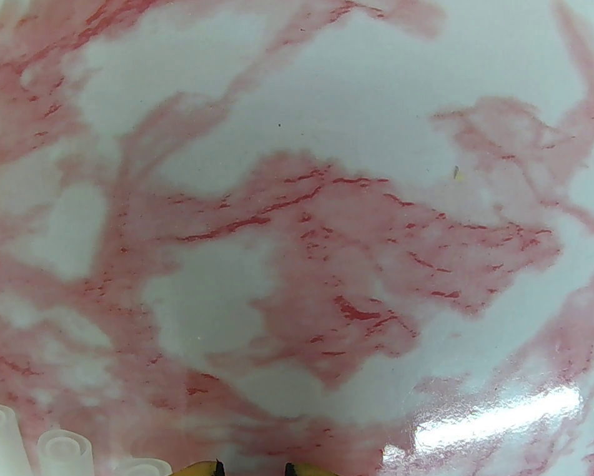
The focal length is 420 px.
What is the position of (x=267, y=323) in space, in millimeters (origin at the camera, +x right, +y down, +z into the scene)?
(-6, 17, 85)

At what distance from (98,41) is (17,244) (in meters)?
0.052

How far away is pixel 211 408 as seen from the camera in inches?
3.48

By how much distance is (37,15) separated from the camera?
0.253ft

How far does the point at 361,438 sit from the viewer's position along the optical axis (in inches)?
3.45

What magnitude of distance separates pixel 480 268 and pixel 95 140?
0.085m

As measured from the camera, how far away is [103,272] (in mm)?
85

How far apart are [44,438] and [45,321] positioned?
3.9cm

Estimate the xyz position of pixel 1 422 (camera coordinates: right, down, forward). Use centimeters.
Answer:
(-8.3, 5.1, 8.8)

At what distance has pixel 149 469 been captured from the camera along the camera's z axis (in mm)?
92

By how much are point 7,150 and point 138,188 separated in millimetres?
38

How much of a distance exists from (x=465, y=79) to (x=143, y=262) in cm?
7.6

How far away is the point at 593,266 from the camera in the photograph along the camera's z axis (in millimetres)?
79

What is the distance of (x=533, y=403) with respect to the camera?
8.4cm

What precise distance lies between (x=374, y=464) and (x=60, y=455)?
8.6 cm

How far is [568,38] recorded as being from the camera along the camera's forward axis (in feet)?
0.236

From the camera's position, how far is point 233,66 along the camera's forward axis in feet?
0.255

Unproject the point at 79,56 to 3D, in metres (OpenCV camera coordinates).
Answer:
(-0.047, -0.042, 0.078)
